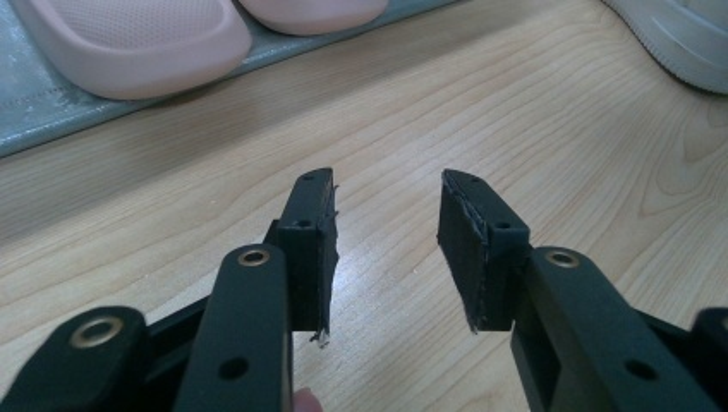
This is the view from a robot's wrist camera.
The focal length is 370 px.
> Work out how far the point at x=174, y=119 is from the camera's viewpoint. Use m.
0.19 m
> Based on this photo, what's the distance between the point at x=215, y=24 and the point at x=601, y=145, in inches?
9 in
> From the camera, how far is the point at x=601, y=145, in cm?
23 cm
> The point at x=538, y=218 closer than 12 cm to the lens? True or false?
false
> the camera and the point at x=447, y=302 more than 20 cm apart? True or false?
false
